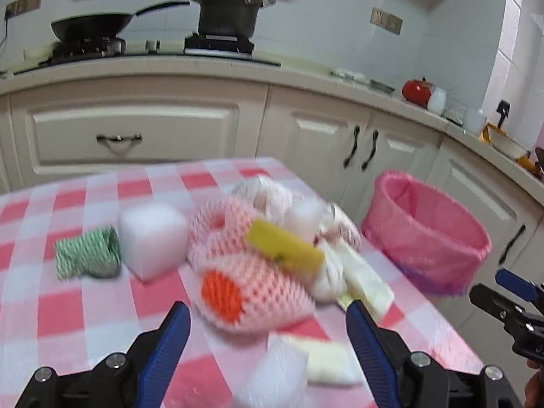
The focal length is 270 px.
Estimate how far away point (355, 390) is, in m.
0.22
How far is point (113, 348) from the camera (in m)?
0.21
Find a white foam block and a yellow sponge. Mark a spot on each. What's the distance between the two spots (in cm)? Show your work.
White foam block: at (152, 238), depth ≈ 24.3 cm
Yellow sponge: at (283, 246), depth ≈ 22.2 cm
Offset in the image plane ≈ 12.2 cm
Depth offset = 24.3 − 22.2 = 2.1 cm
Straight-line distance = √(offset in the image plane² + depth offset²) = √(12.2² + 2.1²) = 12.4 cm
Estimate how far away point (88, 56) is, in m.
0.52
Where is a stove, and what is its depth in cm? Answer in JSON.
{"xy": [219, 45], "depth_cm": 67.3}
